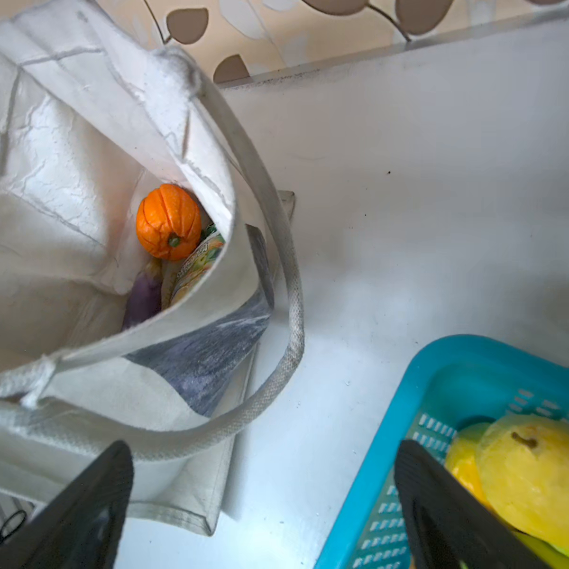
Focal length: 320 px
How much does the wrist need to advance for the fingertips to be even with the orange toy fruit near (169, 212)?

around 259 mm

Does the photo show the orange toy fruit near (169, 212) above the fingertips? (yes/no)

yes

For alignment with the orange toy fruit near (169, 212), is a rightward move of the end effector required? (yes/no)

no

